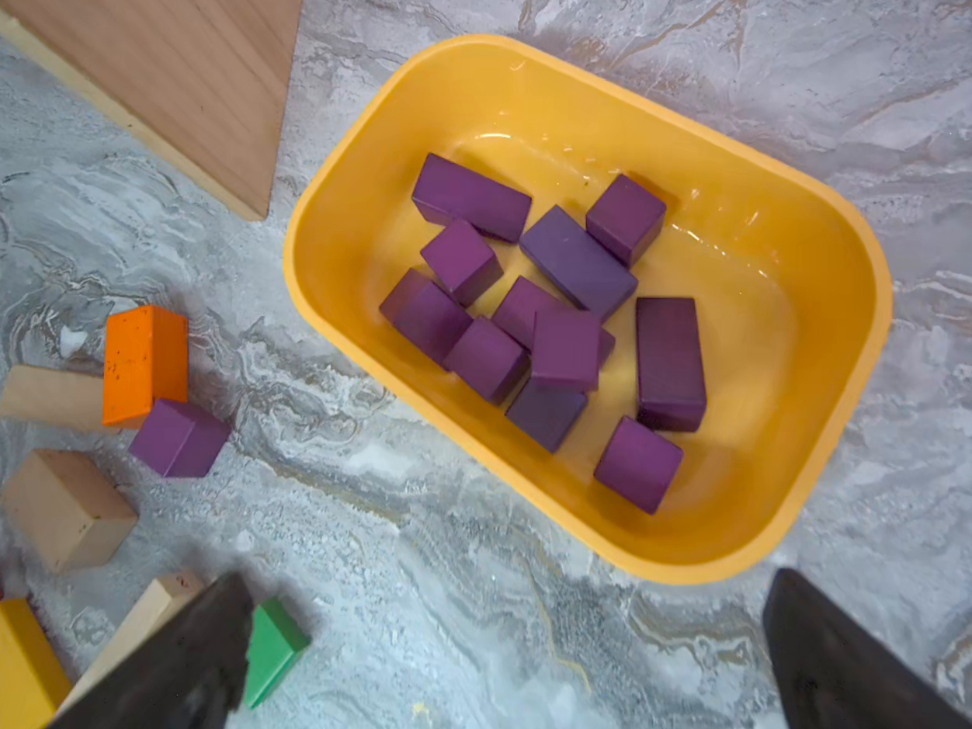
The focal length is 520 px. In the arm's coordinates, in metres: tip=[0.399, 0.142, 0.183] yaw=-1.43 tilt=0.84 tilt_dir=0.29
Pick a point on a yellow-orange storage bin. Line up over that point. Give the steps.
Yellow-orange storage bin: pixel (765, 246)
Spot straight below the gripper: (557, 550)
Error right in the image ≈ 0.106 m
Error up in the image ≈ 0.130 m
Image right, in the arm's axes = (cos(yaw), sin(yaw)) = (cos(-1.43), sin(-1.43)) = (0.140, -0.990)
Image up, in the arm's axes = (-sin(yaw), cos(yaw)) = (0.990, 0.140)
Move = error right · image right + error up · image up = 0.106 · (0.140, -0.990) + 0.130 · (0.990, 0.140) = (0.144, -0.087) m
Goal = tip + move = (0.399, 0.142) + (0.144, -0.087) = (0.543, 0.055) m
Distance to move = √(0.144² + (-0.087)²) = 0.168 m
Lined up to begin with (within 0.02 m)? 0.168 ≥ 0.02, so no
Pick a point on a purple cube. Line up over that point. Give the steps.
Purple cube: pixel (454, 191)
Spot straight below the gripper: (557, 550)
Error right in the image ≈ -0.051 m
Error up in the image ≈ 0.173 m
Image right, in the arm's axes = (cos(yaw), sin(yaw)) = (cos(-1.43), sin(-1.43)) = (0.140, -0.990)
Image up, in the arm's axes = (-sin(yaw), cos(yaw)) = (0.990, 0.140)
Move = error right · image right + error up · image up = -0.051 · (0.140, -0.990) + 0.173 · (0.990, 0.140) = (0.164, 0.075) m
Goal = tip + move = (0.399, 0.142) + (0.164, 0.075) = (0.563, 0.217) m
Distance to move = √(0.164² + 0.075²) = 0.180 m
Lined up to begin with (within 0.02 m)? 0.180 ≥ 0.02, so no
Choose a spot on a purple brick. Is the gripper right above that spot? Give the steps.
Purple brick: pixel (568, 256)
Spot straight below the gripper: (557, 550)
Error right in the image ≈ 0.011 m
Error up in the image ≈ 0.134 m
Image right, in the arm's axes = (cos(yaw), sin(yaw)) = (cos(-1.43), sin(-1.43)) = (0.140, -0.990)
Image up, in the arm's axes = (-sin(yaw), cos(yaw)) = (0.990, 0.140)
Move = error right · image right + error up · image up = 0.011 · (0.140, -0.990) + 0.134 · (0.990, 0.140) = (0.134, 0.008) m
Goal = tip + move = (0.399, 0.142) + (0.134, 0.008) = (0.533, 0.150) m
Distance to move = √(0.134² + 0.008²) = 0.134 m
Lined up (within 0.02 m)? 0.134 ≥ 0.02, so no
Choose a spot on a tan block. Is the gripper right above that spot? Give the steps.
Tan block: pixel (66, 508)
Spot straight below the gripper: (557, 550)
Error right in the image ≈ -0.249 m
Error up in the image ≈ 0.014 m
Image right, in the arm's axes = (cos(yaw), sin(yaw)) = (cos(-1.43), sin(-1.43)) = (0.140, -0.990)
Image up, in the arm's axes = (-sin(yaw), cos(yaw)) = (0.990, 0.140)
Move = error right · image right + error up · image up = -0.249 · (0.140, -0.990) + 0.014 · (0.990, 0.140) = (-0.021, 0.248) m
Goal = tip + move = (0.399, 0.142) + (-0.021, 0.248) = (0.378, 0.390) m
Distance to move = √((-0.021)² + 0.248²) = 0.249 m
Lined up (within 0.02 m)? 0.249 ≥ 0.02, so no
